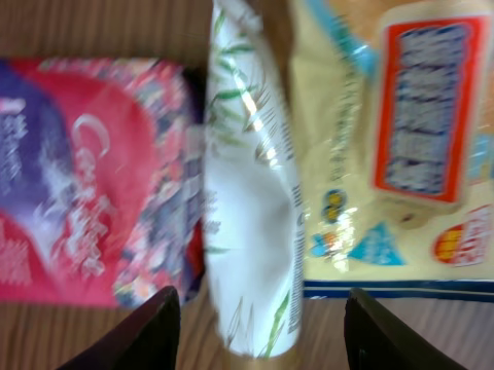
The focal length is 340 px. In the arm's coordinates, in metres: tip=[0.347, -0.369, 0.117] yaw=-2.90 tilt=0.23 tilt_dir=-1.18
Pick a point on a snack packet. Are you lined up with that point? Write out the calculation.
Snack packet: pixel (253, 216)
Going straight down, the gripper lands at: (265, 230)
Offset right in the picture ≈ -0.006 m
Offset up in the picture ≈ 0.007 m
Picture right, in the arm's axes = (cos(yaw), sin(yaw)) = (cos(-2.90), sin(-2.90)) = (-0.971, -0.239)
Picture up, in the arm's axes = (-sin(yaw), cos(yaw)) = (0.239, -0.971)
Move = offset right × picture right + offset up × picture up = -0.006 × (-0.971, -0.239) + 0.007 × (0.239, -0.971) = (0.007, -0.005) m
New position = tip + move = (0.347, -0.369) + (0.007, -0.005) = (0.354, -0.374) m
Length of the move = √(0.007² + (-0.005)²) = 0.009 m
Lined up (within 0.02 m)? 0.009 < 0.02, so yes
